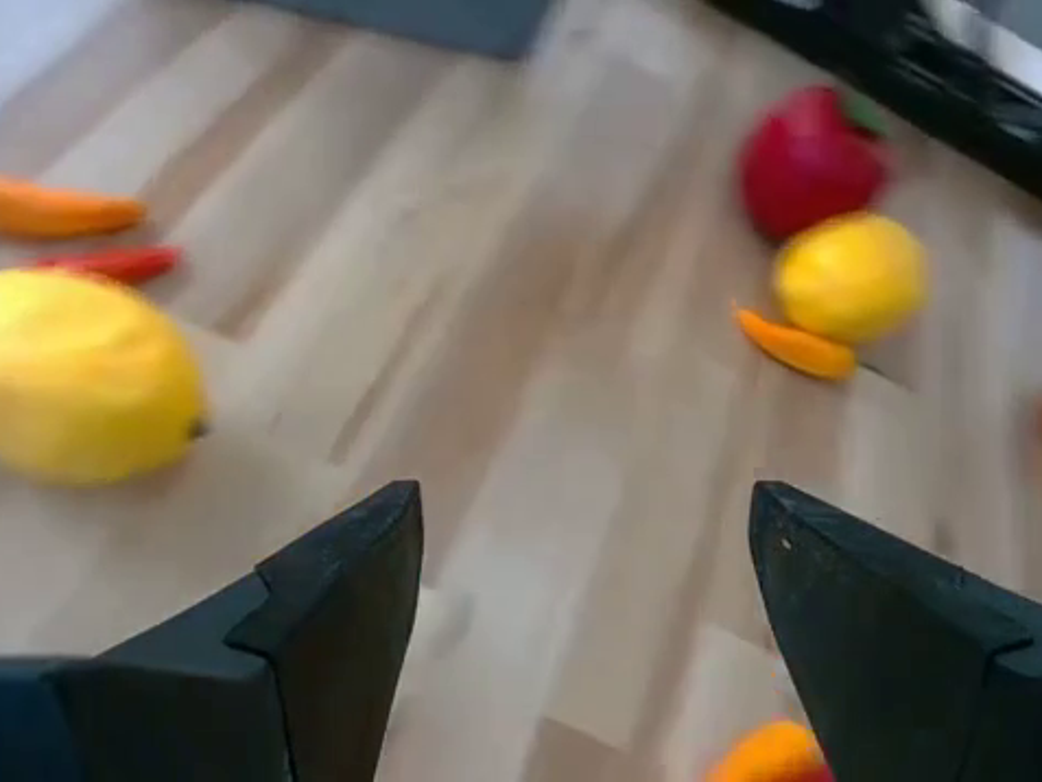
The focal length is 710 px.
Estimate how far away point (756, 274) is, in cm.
32.2
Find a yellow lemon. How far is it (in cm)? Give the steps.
Location: (57, 363)
Edges: (60, 271), (60, 481)
Apparent size = 481 - 271 = 210 px
True size ~ 5.3 cm
Depth = focal length * true size / apparent size = 710 * 5.3 / 210 = 17.9 cm
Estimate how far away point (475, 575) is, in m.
0.222
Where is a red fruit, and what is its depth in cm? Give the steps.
Location: (815, 171)
Edges: (785, 100), (830, 216)
Apparent size = sqrt((830 - 785)**2 + (216 - 100)**2) = 124 px
True size ~ 5.3 cm
Depth = focal length * true size / apparent size = 710 * 5.3 / 124 = 30.3 cm
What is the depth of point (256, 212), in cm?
25.3
